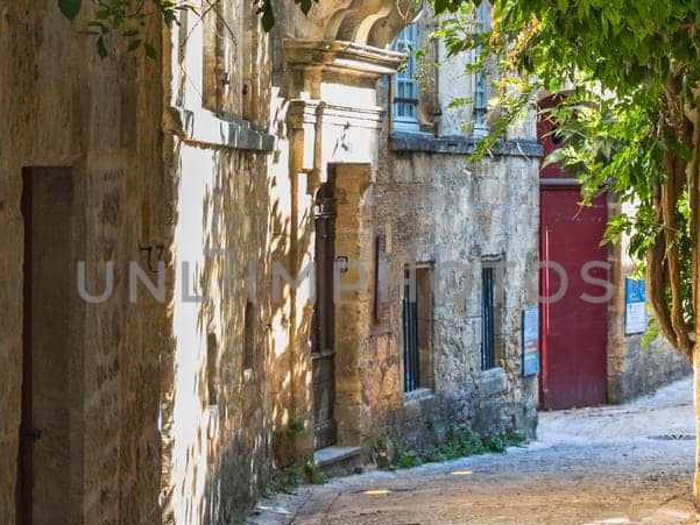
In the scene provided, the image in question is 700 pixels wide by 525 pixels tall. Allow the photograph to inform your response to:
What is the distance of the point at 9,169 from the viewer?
5.28 m

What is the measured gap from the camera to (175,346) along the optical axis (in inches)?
387

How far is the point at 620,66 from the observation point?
9992 mm

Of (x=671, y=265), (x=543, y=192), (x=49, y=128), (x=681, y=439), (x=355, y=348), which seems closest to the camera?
(x=49, y=128)

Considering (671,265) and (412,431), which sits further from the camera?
(412,431)

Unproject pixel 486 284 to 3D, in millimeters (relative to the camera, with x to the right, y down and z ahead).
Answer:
(1444, 235, 19662)

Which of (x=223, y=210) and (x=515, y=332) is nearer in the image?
(x=223, y=210)

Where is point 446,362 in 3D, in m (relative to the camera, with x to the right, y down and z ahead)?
(0.96, 0.99, 18.34)

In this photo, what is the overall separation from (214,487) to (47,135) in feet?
18.5

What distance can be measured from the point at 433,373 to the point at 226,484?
21.6ft

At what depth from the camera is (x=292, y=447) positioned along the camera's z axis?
48.0 ft

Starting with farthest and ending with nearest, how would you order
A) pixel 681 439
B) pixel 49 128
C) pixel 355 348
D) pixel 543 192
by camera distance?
pixel 543 192
pixel 681 439
pixel 355 348
pixel 49 128

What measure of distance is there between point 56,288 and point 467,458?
12.3 meters

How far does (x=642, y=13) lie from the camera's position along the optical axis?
786cm

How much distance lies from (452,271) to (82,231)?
1242 centimetres

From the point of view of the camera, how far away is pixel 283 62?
14768mm

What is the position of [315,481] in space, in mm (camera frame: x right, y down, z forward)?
(-280, 1756, 14869)

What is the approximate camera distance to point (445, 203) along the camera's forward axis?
724 inches

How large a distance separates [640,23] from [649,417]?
14543 mm

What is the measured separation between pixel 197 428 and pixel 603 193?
14067 millimetres

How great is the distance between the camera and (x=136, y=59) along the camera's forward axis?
727 cm

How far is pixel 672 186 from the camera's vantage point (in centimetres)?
1097

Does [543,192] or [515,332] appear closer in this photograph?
[515,332]
